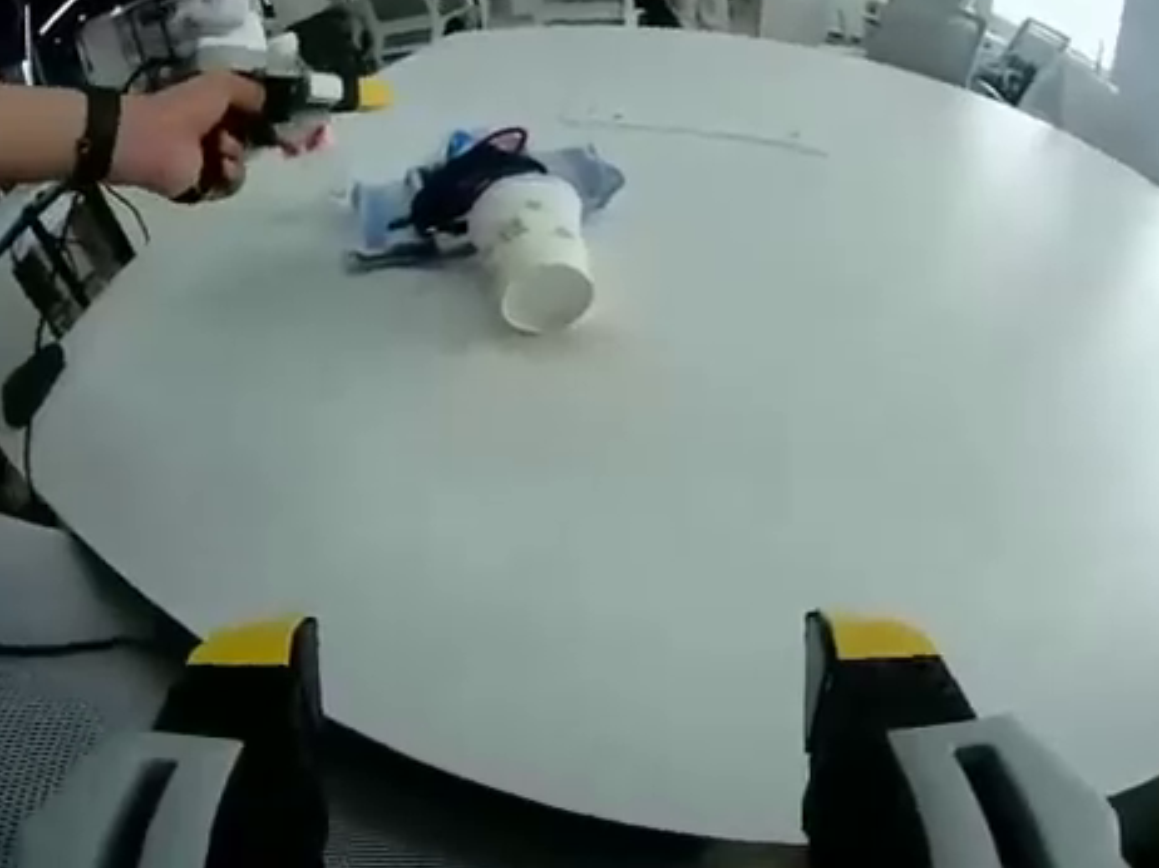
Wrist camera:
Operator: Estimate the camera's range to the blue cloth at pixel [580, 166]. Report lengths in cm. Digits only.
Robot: 40.4
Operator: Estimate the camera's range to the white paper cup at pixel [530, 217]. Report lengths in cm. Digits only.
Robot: 28.7
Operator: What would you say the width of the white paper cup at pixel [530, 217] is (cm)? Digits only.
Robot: 5.8
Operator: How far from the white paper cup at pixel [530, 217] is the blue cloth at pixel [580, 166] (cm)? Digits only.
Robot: 15.0
